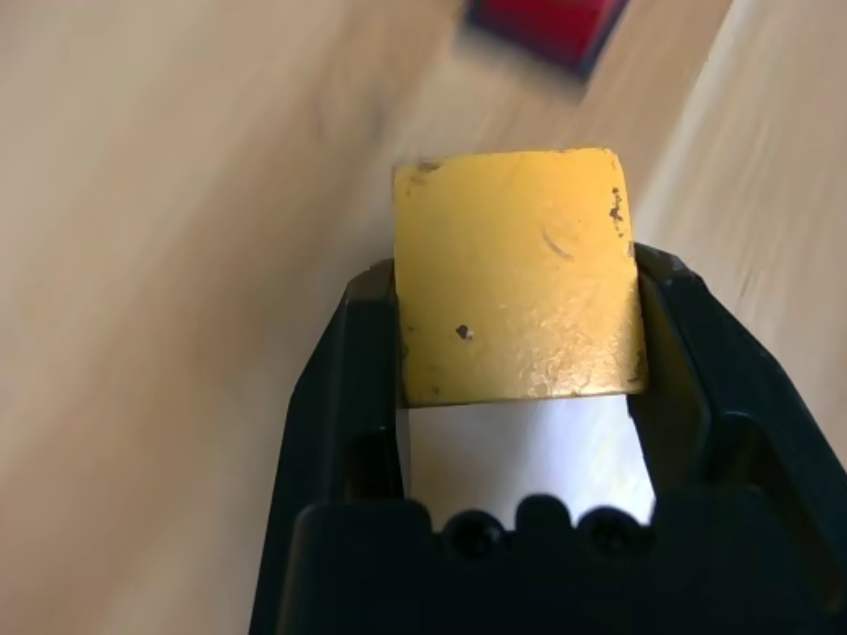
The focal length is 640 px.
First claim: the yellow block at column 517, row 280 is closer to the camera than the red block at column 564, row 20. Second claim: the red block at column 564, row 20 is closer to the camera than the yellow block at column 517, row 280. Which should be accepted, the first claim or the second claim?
the first claim
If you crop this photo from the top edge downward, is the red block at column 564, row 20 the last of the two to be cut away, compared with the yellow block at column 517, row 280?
no
